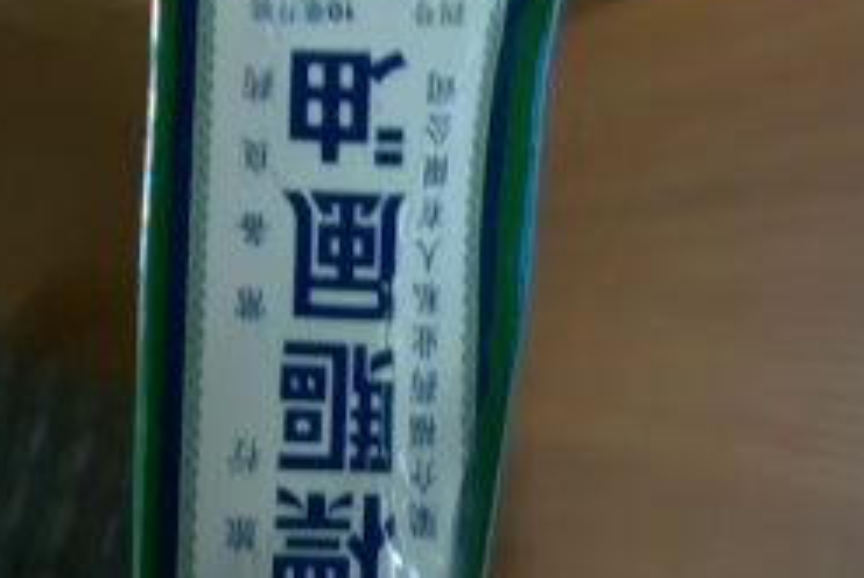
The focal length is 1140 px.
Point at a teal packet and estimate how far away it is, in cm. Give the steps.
Location: (351, 26)
Endpoints: (141, 373), (511, 389)
Size in pixels = sqrt((511 - 141)**2 + (389 - 373)**2) = 370 px
Real size ~ 2.6 cm
Depth = focal length * real size / size in pixels = 1140 * 2.6 / 370 = 8.0 cm
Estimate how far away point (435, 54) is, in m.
0.08
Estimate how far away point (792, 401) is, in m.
0.31
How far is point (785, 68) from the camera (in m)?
0.36
